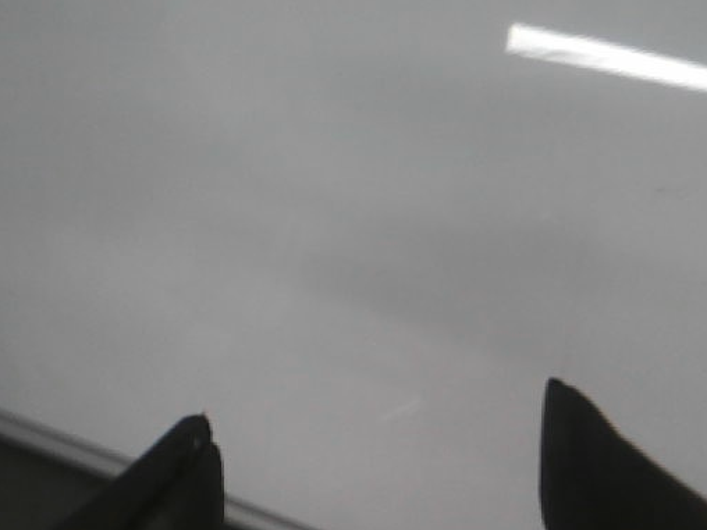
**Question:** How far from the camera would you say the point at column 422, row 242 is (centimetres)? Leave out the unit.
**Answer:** 33.3

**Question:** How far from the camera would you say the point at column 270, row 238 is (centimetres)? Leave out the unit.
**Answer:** 35.6

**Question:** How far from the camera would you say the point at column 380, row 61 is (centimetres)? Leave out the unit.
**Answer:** 31.7

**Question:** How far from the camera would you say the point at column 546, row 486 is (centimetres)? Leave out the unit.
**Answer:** 11.2

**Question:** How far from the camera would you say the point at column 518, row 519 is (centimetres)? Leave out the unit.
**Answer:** 36.0

